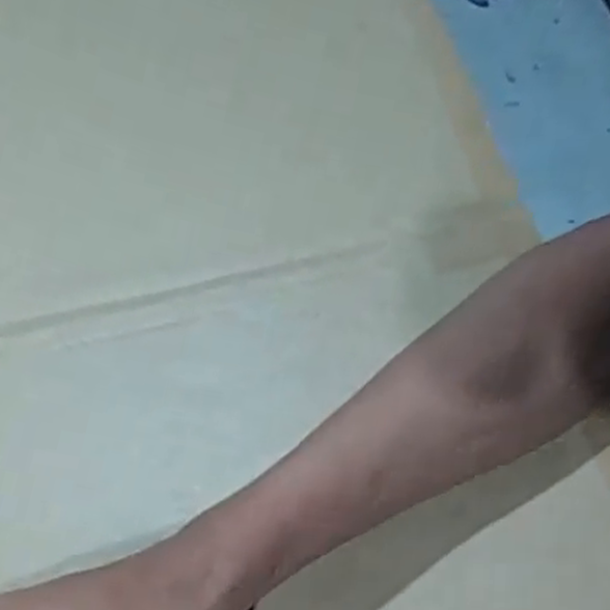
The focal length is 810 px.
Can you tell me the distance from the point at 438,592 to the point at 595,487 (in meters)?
0.092

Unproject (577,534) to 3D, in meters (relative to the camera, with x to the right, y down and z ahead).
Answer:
(0.129, 0.109, 0.369)

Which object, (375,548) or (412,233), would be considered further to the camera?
(412,233)

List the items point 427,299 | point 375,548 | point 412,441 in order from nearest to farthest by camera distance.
point 412,441, point 375,548, point 427,299

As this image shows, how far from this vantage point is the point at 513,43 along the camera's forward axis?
5.217ft

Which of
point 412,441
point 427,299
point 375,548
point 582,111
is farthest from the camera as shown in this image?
point 582,111

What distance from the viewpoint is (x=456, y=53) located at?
5.249ft

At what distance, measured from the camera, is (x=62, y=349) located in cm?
46.3

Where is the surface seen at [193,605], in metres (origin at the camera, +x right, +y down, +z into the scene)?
(-0.040, 0.111, 0.303)

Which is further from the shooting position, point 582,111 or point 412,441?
point 582,111

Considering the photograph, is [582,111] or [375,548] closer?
[375,548]

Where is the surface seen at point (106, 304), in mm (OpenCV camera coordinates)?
(-109, 0, 474)

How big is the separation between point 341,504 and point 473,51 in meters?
1.403

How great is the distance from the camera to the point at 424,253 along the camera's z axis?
1.536ft

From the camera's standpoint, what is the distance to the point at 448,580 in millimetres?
369

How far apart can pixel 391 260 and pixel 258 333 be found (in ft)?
0.285

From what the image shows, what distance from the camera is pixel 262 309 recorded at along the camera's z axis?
46.4 cm

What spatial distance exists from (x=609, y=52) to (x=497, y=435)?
1.421m

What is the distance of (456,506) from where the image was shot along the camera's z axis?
38.6 cm

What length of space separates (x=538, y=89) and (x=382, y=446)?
1354 millimetres

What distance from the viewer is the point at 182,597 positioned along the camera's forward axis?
0.305 meters

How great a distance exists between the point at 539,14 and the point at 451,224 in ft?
4.430

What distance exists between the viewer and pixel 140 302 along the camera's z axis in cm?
47.3
